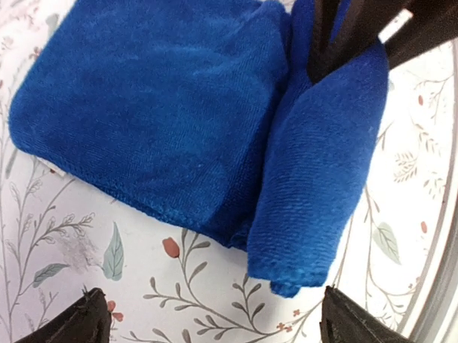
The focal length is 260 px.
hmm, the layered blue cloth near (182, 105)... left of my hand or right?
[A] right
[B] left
[B]

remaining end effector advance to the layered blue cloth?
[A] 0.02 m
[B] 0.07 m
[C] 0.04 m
[B]

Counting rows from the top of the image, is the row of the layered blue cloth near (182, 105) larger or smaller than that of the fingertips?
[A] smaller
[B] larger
[A]

